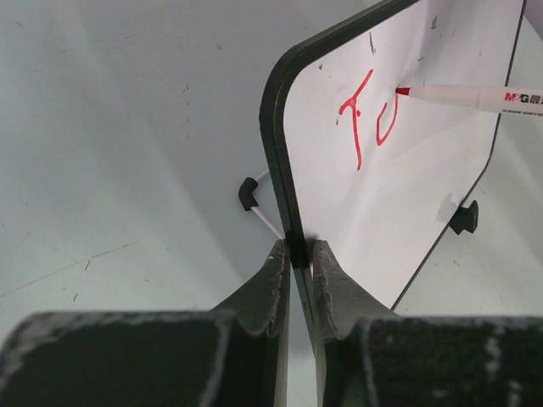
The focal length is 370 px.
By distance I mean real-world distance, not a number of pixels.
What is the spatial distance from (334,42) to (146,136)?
7.80 inches

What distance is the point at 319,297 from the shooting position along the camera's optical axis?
9.1 centimetres

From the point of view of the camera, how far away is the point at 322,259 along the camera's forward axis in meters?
0.117

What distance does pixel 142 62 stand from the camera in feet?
1.001

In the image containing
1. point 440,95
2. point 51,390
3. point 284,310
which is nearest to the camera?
point 51,390

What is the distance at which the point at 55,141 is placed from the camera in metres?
0.259

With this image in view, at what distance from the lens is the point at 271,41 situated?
362 millimetres

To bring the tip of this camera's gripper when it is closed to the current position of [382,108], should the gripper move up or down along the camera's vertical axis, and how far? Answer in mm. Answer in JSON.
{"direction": "up", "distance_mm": 61}

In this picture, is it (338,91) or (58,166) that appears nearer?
(338,91)

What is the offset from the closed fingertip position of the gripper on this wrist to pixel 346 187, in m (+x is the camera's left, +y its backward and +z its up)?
(-0.018, -0.005, 0.026)

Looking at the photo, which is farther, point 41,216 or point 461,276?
point 461,276

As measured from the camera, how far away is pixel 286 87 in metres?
0.108

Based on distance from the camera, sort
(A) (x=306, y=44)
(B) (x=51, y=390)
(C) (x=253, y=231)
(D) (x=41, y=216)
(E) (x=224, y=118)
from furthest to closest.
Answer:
1. (E) (x=224, y=118)
2. (C) (x=253, y=231)
3. (D) (x=41, y=216)
4. (A) (x=306, y=44)
5. (B) (x=51, y=390)

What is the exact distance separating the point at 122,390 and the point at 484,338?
1.27 inches

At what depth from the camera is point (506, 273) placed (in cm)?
34.5

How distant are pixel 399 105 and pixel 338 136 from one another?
0.051m

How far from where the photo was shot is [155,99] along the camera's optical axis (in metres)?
0.296

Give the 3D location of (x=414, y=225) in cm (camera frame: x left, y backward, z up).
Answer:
(-10.0, -24.5, -1.5)

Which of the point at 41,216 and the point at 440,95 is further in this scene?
the point at 41,216

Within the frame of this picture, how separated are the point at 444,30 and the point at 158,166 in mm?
205

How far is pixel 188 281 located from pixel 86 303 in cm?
5.9

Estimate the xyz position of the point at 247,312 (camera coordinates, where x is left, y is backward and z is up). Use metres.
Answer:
(0.005, -0.078, -0.023)

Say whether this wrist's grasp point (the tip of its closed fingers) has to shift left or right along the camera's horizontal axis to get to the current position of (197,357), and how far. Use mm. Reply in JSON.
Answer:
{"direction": "left", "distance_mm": 21}

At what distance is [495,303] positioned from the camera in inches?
12.83

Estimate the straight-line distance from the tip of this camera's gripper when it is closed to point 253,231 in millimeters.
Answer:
133

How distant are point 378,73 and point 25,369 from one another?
0.144 m

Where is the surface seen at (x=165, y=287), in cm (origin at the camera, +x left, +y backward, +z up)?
(6.8, -24.4, -5.5)
